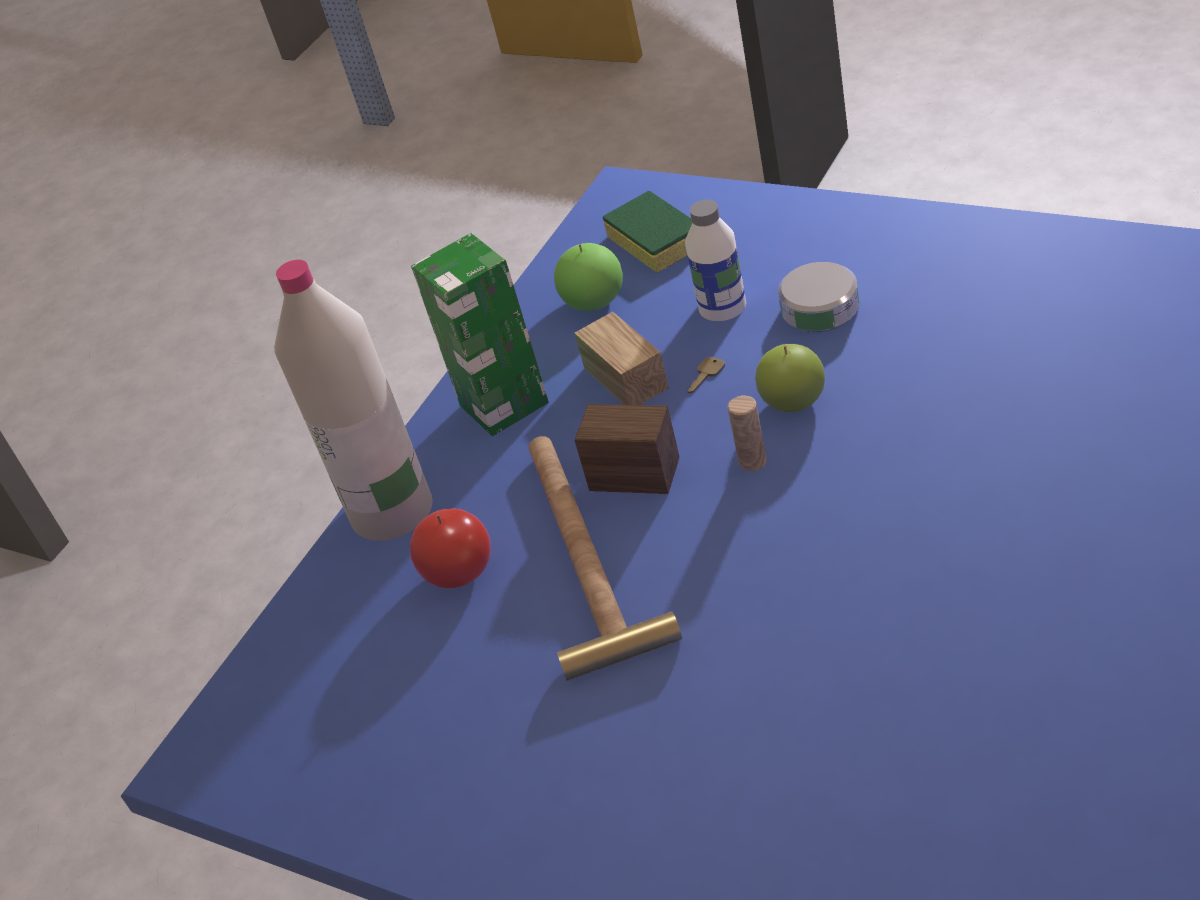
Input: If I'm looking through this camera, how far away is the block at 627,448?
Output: Its depth is about 5.1 feet.
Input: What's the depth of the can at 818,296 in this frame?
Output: That's 5.6 feet.
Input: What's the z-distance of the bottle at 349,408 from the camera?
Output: Looks like 4.9 feet.
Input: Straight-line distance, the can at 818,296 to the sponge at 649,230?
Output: Around 0.8 feet.
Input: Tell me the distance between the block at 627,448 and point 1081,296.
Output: The distance is about 1.7 feet.
